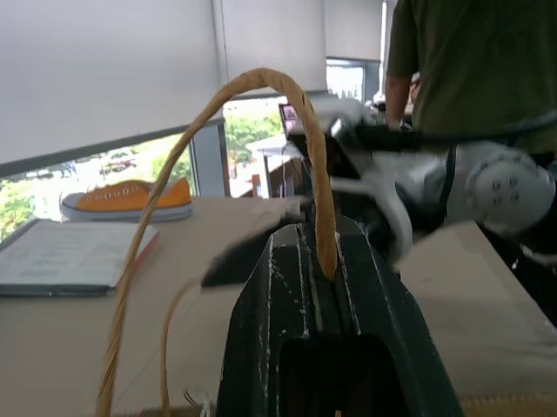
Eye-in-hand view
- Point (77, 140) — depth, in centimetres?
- About 88.4 cm.
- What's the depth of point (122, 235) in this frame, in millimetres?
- About 527 mm.
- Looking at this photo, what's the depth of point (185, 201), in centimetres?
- About 66.6 cm.
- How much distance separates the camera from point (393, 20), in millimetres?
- About 967 mm.
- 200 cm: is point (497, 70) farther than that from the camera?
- No.
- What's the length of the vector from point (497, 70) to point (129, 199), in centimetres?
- About 95.1 cm.
